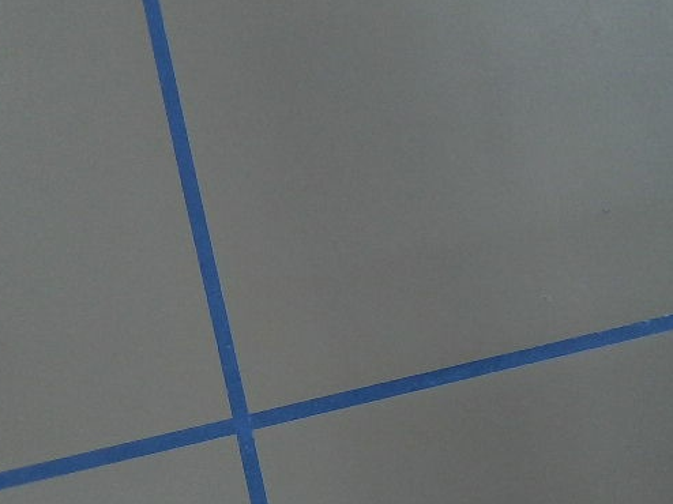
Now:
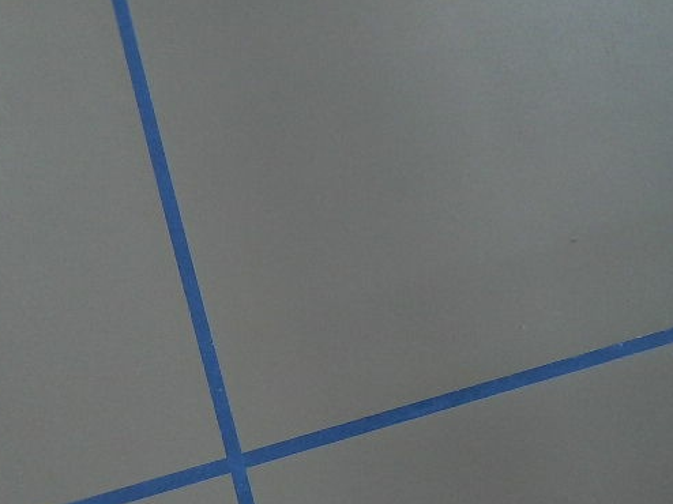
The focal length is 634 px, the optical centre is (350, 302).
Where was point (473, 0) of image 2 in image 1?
out of view
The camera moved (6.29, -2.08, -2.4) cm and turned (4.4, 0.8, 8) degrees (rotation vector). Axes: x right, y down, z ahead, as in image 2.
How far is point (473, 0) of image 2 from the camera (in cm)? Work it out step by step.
Match in image 1: out of view, so can't triangulate
Depth by eye ≈ 47.4 cm
